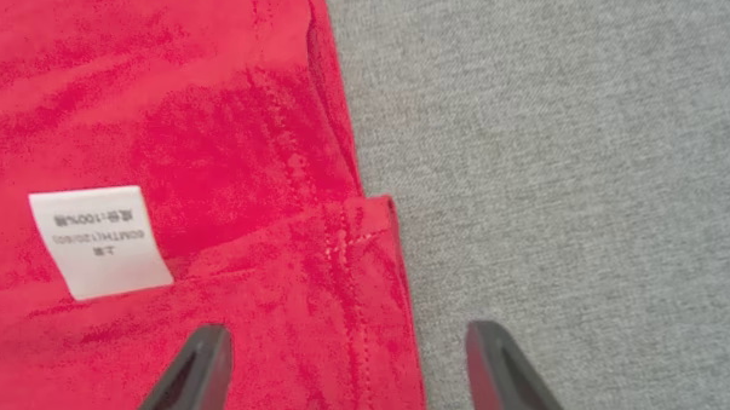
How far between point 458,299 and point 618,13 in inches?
3.70

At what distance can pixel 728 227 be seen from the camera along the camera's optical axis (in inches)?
6.30

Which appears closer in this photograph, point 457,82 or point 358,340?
point 358,340

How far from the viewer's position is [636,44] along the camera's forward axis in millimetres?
178

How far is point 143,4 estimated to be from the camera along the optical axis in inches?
7.49

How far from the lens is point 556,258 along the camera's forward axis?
160mm

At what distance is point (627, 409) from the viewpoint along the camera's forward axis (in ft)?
0.489

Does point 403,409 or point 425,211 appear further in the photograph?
point 425,211

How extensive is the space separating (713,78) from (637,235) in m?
0.050

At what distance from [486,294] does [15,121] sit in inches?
5.80

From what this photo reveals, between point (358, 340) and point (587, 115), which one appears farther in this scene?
point (587, 115)

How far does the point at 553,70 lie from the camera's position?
6.97 inches

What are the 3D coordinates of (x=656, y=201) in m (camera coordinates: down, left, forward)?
(0.000, -0.076, 0.163)

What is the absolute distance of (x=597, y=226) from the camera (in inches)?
6.39

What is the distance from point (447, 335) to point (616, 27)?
3.92 inches

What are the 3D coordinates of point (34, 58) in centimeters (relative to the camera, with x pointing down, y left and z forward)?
(-4.5, 10.2, 18.5)

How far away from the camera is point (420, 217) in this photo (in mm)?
166

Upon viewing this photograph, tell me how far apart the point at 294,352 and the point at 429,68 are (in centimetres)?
9.0

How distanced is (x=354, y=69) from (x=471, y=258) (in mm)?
65

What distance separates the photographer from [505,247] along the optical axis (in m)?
0.162

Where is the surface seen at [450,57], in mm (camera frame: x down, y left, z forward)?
(-42, -24, 181)
